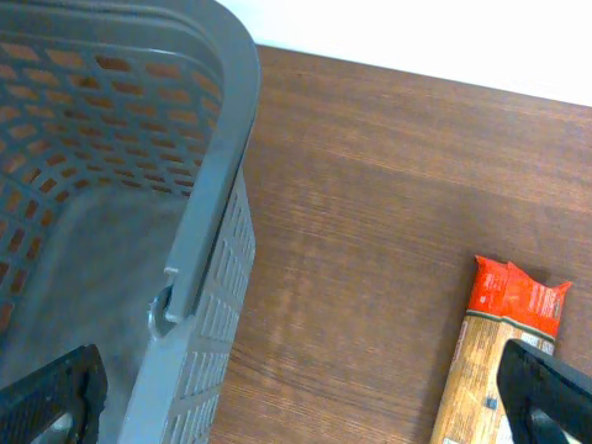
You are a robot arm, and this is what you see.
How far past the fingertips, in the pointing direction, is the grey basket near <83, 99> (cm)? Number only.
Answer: 25.6
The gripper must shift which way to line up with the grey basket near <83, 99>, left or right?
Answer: left
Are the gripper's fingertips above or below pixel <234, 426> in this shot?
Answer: above
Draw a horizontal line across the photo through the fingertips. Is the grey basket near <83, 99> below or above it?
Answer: above
